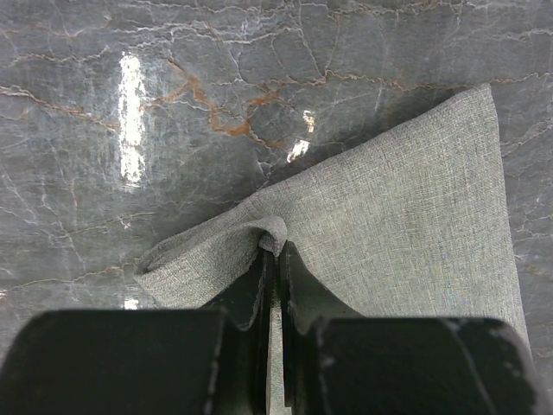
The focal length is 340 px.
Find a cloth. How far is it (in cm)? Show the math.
Pixel: (398, 222)
Opposite edges: (139, 265), (506, 214)
Apparent size = sqrt((506 - 139)^2 + (265 - 214)^2) = 371 px
True size ≈ 18.1 cm
Depth = focal length * true size / apparent size = 340 * 18.1 / 371 = 16.6 cm
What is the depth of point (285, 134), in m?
0.145
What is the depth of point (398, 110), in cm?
14.7
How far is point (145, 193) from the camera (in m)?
0.148
